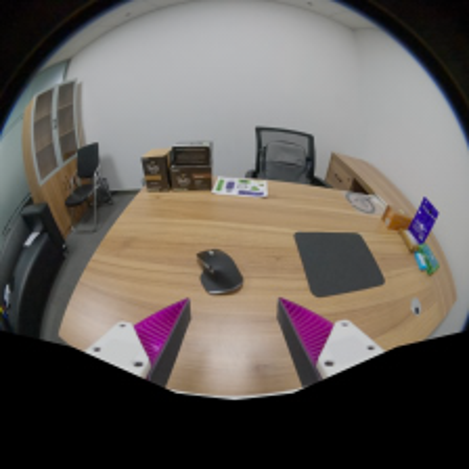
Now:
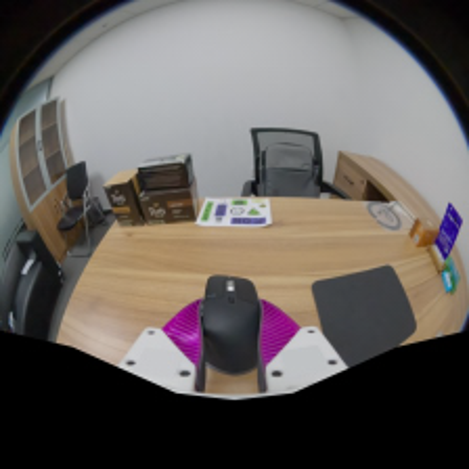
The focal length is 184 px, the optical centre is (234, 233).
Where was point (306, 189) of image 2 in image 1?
[298, 180]
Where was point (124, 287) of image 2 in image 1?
[156, 229]
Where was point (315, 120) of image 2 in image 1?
[313, 123]
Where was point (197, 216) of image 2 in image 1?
[212, 188]
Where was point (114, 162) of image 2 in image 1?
[125, 146]
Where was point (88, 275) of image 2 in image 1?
[121, 223]
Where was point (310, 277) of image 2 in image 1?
[293, 230]
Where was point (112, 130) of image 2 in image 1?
[126, 117]
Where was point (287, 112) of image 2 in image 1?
[289, 114]
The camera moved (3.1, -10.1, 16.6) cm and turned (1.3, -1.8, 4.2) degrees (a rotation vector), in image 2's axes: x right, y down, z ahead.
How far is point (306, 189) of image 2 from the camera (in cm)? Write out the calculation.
Same point in image 1: (298, 180)
Lens distortion: too large to triangulate
Depth by eye: about 88.2 cm
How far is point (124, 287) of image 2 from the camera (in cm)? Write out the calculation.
Same point in image 1: (156, 229)
Lens distortion: too large to triangulate
Depth by eye: about 33.1 cm
